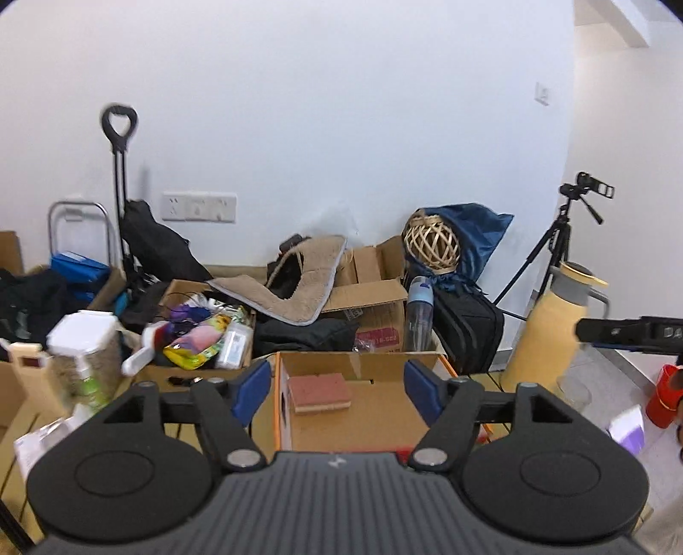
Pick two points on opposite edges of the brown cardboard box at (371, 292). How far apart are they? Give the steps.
Real size ≈ 17.1 cm
Edge pixels: (333, 288), (407, 296)
Size in pixels = sqrt((407 - 333)^2 + (296 - 288)^2) = 74 px
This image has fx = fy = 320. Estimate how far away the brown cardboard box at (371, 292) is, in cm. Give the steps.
Depth = focal length * real size / size in pixels = 320 * 17.1 / 74 = 73.9 cm
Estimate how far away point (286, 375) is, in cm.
55.0
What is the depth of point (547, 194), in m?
1.15
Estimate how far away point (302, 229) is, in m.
1.02
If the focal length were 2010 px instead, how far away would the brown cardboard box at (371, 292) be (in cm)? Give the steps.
Depth = focal length * real size / size in pixels = 2010 * 17.1 / 74 = 464.5 cm
